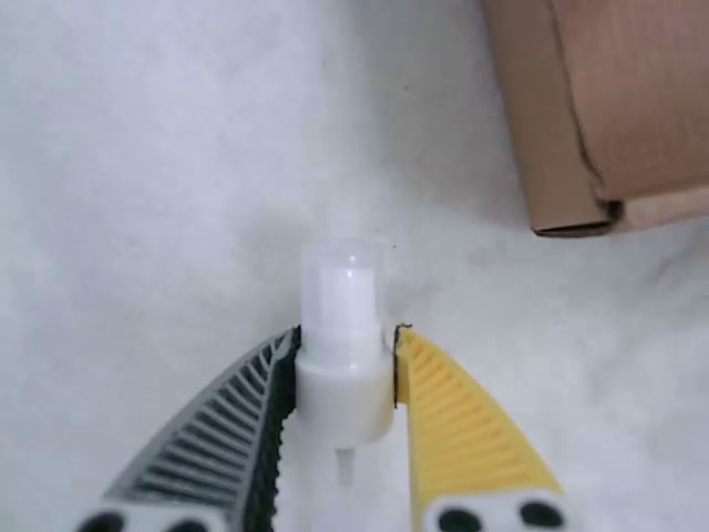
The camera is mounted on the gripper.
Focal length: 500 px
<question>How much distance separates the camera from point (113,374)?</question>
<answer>5.9 in</answer>
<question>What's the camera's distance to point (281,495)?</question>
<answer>5.7 in</answer>
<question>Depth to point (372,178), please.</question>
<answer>5.6 in</answer>
